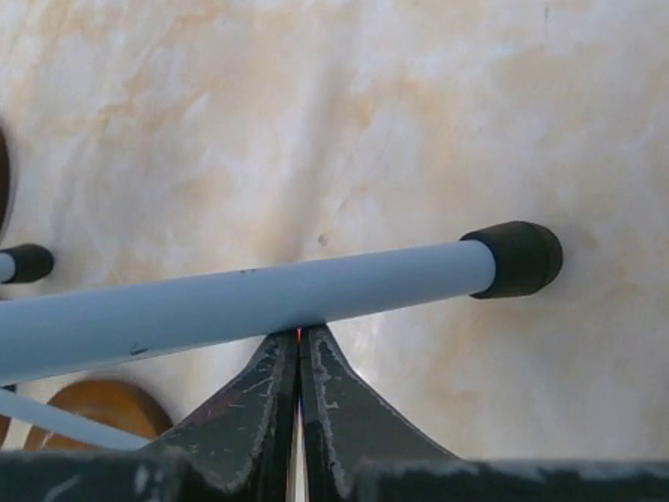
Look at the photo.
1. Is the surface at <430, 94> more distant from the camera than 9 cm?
Yes.
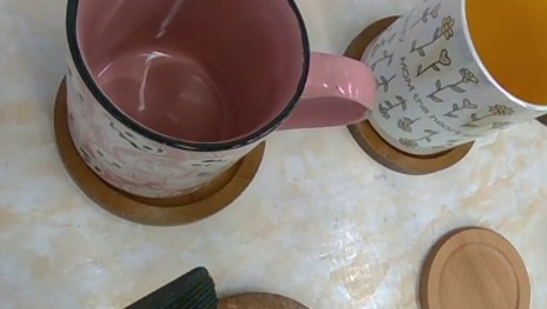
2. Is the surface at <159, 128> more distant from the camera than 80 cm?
No.
